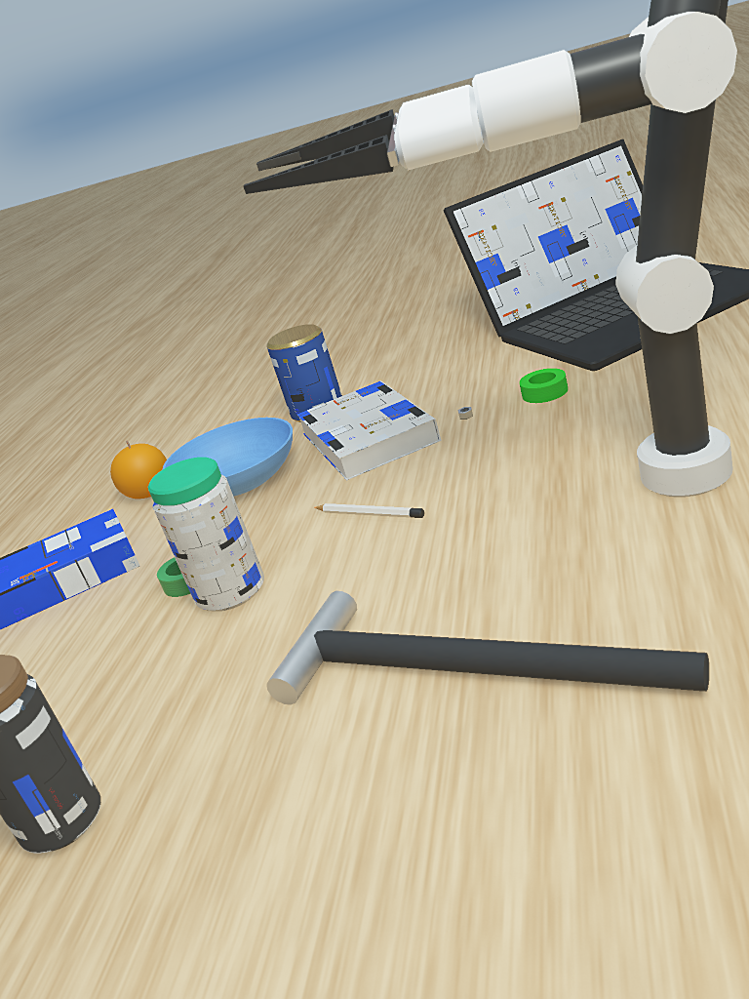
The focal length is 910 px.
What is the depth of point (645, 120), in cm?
241.0
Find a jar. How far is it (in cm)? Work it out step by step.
Position in the image: (206, 534)
Opposite edges: (177, 462), (235, 607)
Apparent size = sqrt((235 - 177)^2 + (607 - 462)^2) = 156 px
Real size ≈ 14.2 cm
Depth = focal length * real size / apparent size = 910 * 14.2 / 156 = 82.8 cm
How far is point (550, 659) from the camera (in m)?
0.63
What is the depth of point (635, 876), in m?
0.49
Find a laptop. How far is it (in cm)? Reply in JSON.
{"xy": [566, 258], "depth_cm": 128.7}
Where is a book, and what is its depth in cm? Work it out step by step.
Position in the image: (368, 429)
Opposite edges: (318, 448), (417, 407)
Apparent size = sqrt((417 - 318)^2 + (448 - 407)^2) = 107 px
Real size ≈ 12.6 cm
Depth = focal length * real size / apparent size = 910 * 12.6 / 107 = 107.2 cm
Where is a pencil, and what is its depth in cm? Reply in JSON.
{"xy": [372, 510], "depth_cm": 92.2}
